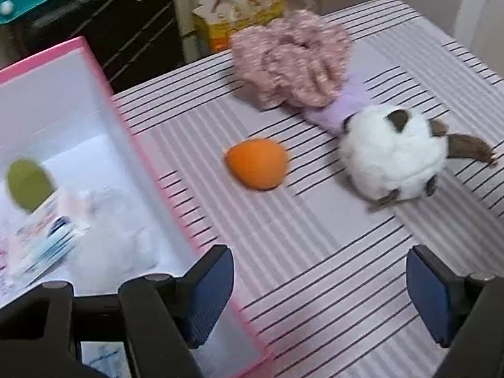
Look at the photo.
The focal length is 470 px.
Query: Which direction, right or left, should a viewer glance to move from the white plush toy over to the wipes pack in this picture?
Result: Left.
Query: Which way do you tap the orange sponge ball, right or left in this view, to close the gap between it and the white plush toy?
Result: Right.
